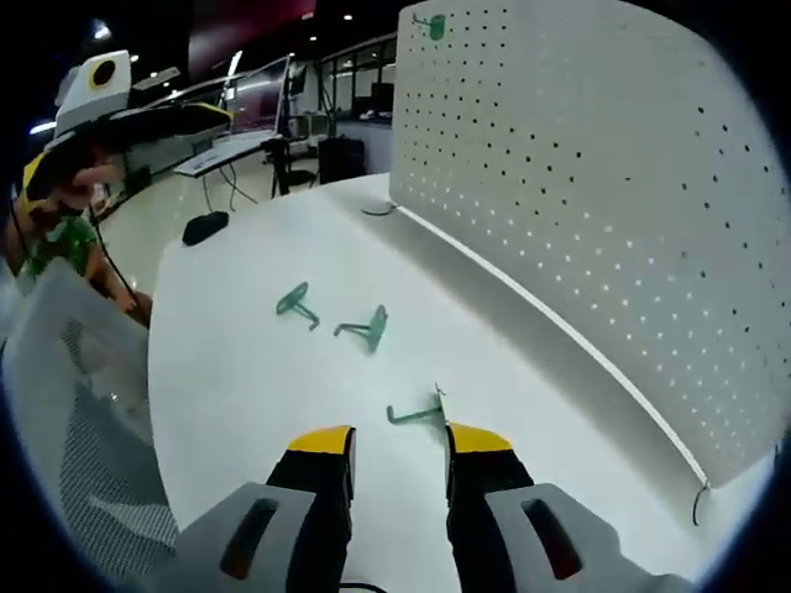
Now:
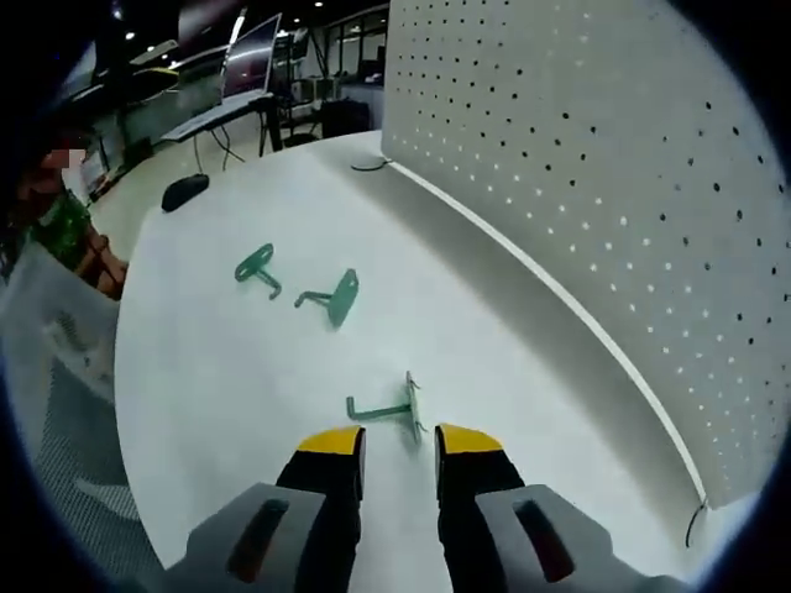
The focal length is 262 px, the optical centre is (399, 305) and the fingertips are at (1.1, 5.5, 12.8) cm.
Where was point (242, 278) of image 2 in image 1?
[281, 312]
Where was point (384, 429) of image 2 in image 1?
[419, 430]
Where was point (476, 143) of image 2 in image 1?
[477, 192]
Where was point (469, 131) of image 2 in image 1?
[470, 181]
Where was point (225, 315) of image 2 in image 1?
[268, 344]
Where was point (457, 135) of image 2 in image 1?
[460, 182]
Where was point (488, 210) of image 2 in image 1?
[489, 251]
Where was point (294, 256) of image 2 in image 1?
[327, 293]
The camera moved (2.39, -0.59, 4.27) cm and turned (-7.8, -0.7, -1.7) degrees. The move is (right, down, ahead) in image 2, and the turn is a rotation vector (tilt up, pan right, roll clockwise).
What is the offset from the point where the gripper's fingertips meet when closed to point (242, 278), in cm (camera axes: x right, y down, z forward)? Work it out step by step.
Match in image 1: (281, 312)
Lens distortion: too large to triangulate
Estimated depth: about 20.0 cm
Right of the camera: about -13.8 cm
Down from the camera: about -2.4 cm
From the fingertips = (right, down, depth) - fingertips = (-13.8, -2.4, 20.0) - (1.1, 5.5, 12.8) = (-14.9, -7.9, 7.2) cm
Between the fingers? no
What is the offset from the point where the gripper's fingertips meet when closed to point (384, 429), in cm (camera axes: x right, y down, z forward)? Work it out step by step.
Match in image 1: (419, 430)
Lens distortion: too large to triangulate
Estimated depth: about 14.3 cm
Right of the camera: about -0.9 cm
Down from the camera: about 7.4 cm
From the fingertips = (right, down, depth) - fingertips = (-0.9, 7.4, 14.3) - (1.1, 5.5, 12.8) = (-2.0, 1.9, 1.5) cm
Between the fingers? no
